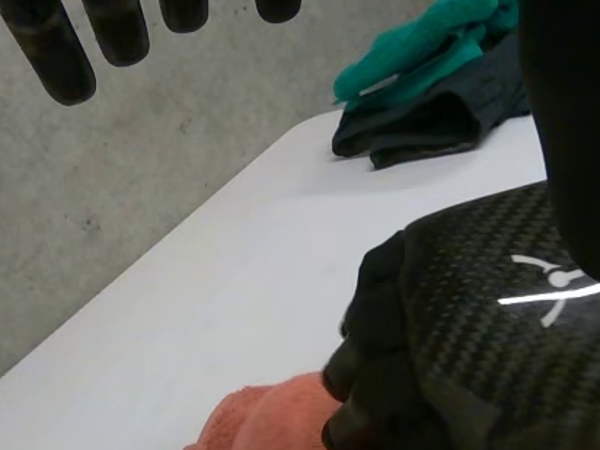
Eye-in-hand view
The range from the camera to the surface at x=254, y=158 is 91.7 cm.
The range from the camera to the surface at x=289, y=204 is 65.8 cm.
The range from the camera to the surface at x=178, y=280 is 61.3 cm.
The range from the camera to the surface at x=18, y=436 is 47.6 cm.
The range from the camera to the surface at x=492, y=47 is 60.5 cm.
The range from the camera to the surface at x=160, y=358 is 47.7 cm.
